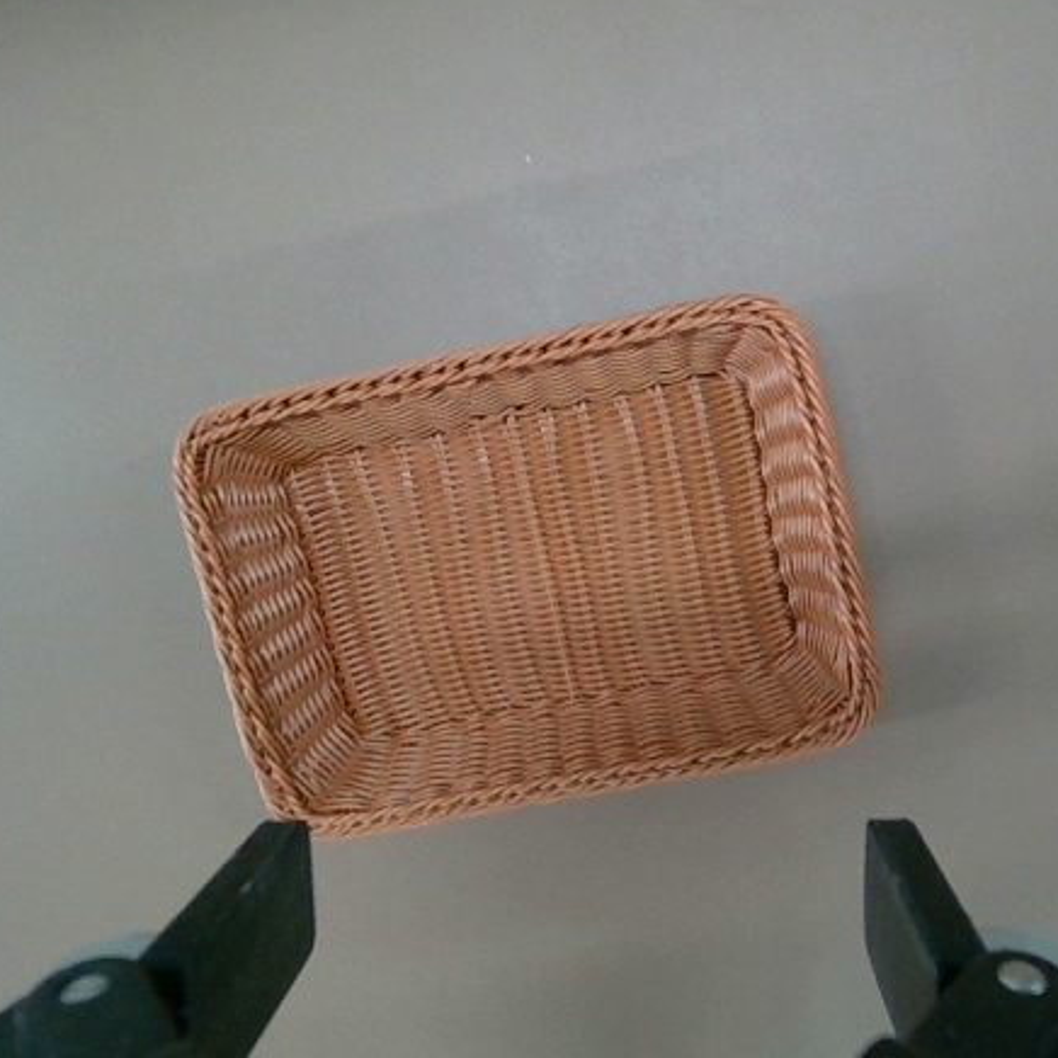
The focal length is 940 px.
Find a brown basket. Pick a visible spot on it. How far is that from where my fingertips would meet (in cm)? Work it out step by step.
Where the fingertips would meet: pixel (591, 841), depth: about 16.4 cm
Brown basket: pixel (532, 571), depth: about 54.8 cm
Forward = object depth - fingertip depth = 54.8 - 16.4 = 38.4 cm
Right of the fingertips: about -5.8 cm
Down from the fingertips: about -1.3 cm
Total distance = sqrt(forward^2 + right^2 + down^2) = sqrt(38.4^2 + (-5.8)^2 + (-1.3)^2) = 38.9 cm
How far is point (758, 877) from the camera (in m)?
0.568
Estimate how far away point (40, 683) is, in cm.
57.2
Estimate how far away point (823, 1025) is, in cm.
57.6
